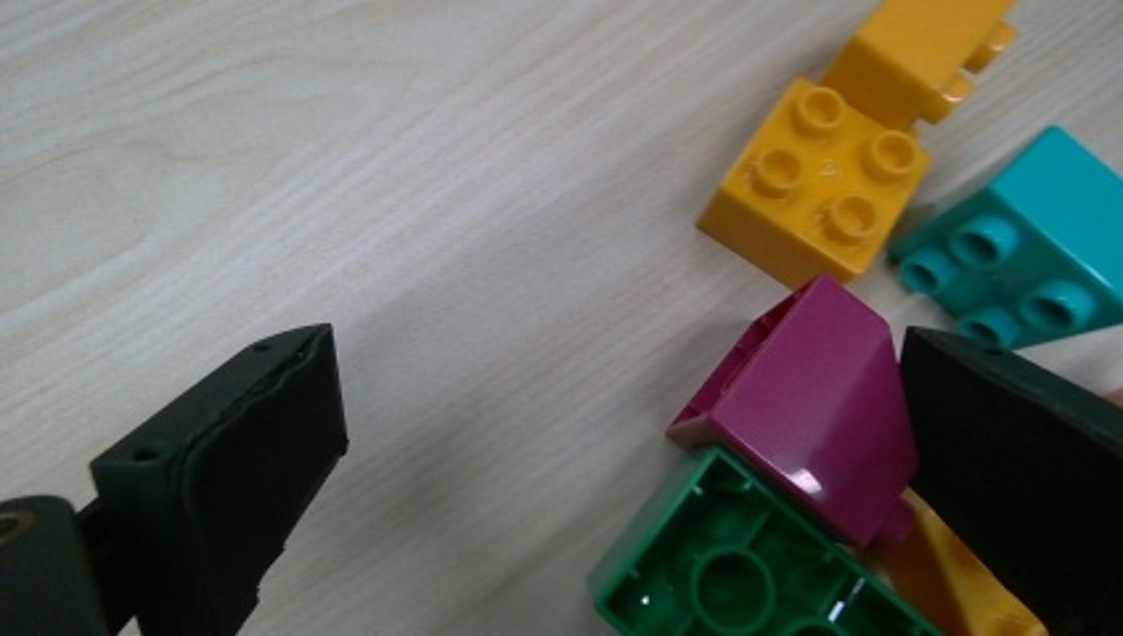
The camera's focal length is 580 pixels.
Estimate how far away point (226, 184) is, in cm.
12.9
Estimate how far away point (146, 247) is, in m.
0.12
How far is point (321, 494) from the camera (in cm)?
11.2
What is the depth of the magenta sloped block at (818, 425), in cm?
8.7
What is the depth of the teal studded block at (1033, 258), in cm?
9.8
